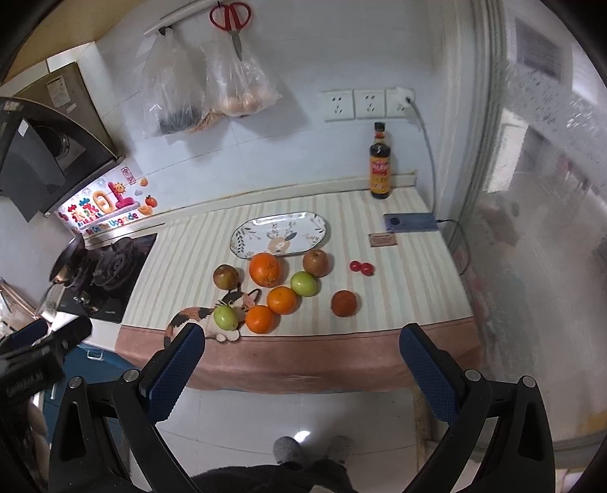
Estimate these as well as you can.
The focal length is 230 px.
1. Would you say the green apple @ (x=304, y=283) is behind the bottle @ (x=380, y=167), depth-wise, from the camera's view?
No
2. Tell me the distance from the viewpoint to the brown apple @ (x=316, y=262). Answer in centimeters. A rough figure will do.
Approximately 53 centimeters
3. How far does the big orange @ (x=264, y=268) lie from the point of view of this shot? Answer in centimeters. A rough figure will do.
Approximately 53 centimeters
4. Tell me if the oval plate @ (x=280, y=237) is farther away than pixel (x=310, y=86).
Yes
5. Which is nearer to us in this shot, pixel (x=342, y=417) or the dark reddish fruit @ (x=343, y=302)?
The dark reddish fruit @ (x=343, y=302)
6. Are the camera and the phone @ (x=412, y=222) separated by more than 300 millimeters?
Yes
